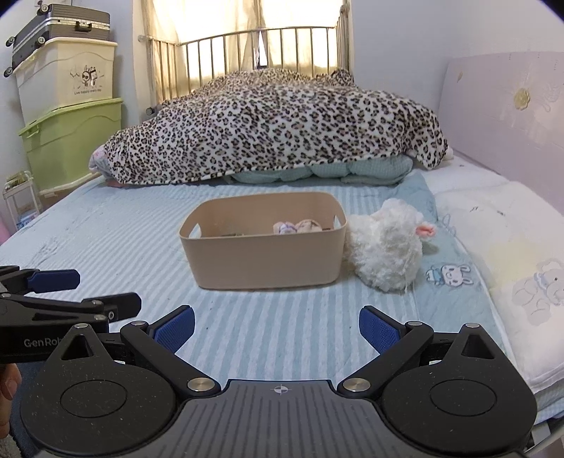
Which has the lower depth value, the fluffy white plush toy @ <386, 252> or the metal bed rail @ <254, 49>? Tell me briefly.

Should be the fluffy white plush toy.

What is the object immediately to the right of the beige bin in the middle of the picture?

It is a fluffy white item that resembles a plush toy.

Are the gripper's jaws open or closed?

Open

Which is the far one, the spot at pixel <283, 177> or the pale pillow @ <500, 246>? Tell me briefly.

That's the spot at pixel <283, 177>.

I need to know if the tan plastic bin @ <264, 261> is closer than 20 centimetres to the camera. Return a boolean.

false

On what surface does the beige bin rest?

It rests on a bed covered with a light blue sheet.

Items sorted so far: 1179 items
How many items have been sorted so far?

A total of 1179 items have been sorted so far.

